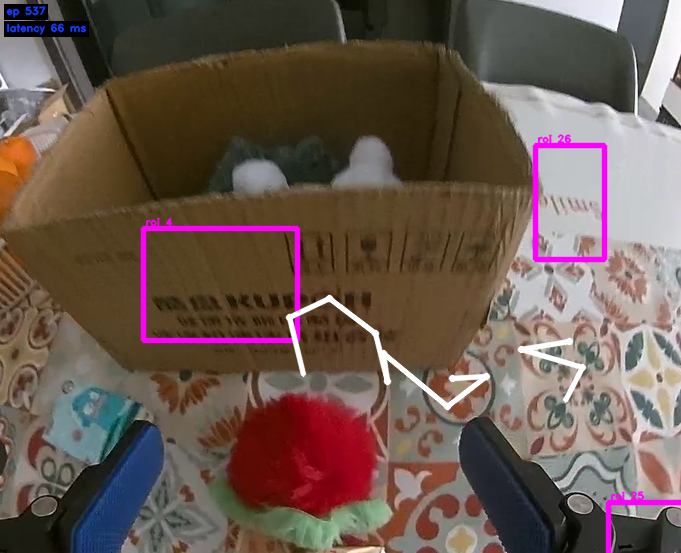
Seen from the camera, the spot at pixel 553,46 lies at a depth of 498mm.
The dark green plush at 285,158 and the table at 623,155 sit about 447mm from each other.
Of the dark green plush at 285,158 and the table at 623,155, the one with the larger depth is the table.
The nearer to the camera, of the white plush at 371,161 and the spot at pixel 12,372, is the white plush at 371,161.
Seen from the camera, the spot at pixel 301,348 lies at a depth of 214mm.
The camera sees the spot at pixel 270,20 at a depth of 465mm.
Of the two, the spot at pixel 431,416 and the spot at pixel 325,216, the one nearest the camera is the spot at pixel 325,216.
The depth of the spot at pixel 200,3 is 1119mm.
